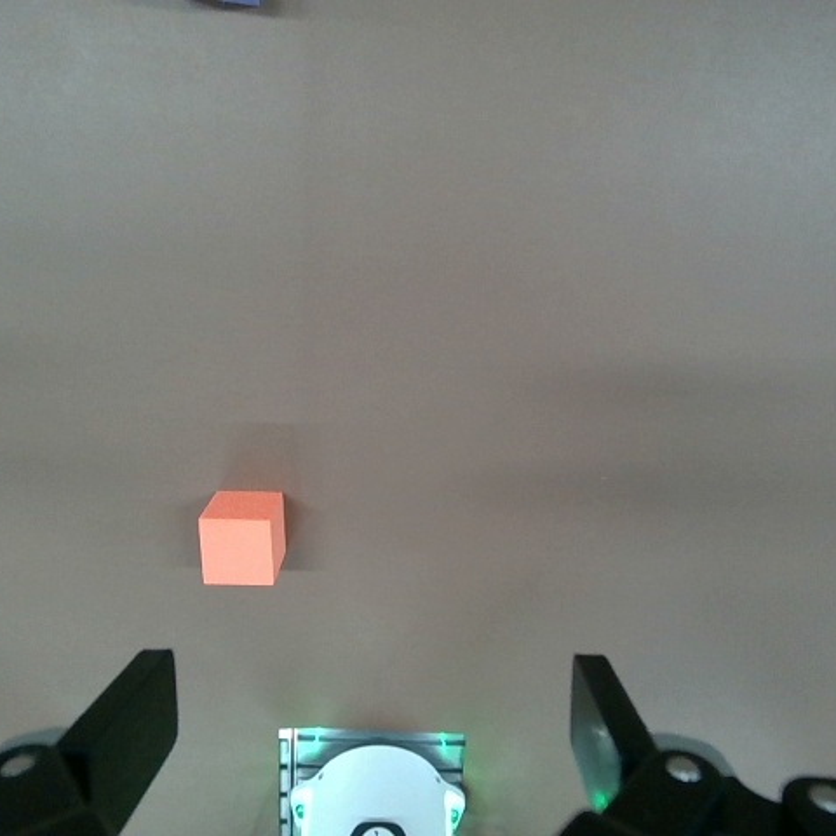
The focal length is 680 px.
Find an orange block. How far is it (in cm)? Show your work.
Position in the image: (239, 521)
Opposite edges: (242, 492), (242, 584)
Size in the image = 584 - 492 = 92 px
Physical size ~ 8.1 cm
Distance = focal length * physical size / size in the image = 680 * 8.1 / 92 = 59.9 cm
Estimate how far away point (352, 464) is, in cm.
61.0
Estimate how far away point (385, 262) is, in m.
0.553
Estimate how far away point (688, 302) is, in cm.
57.1
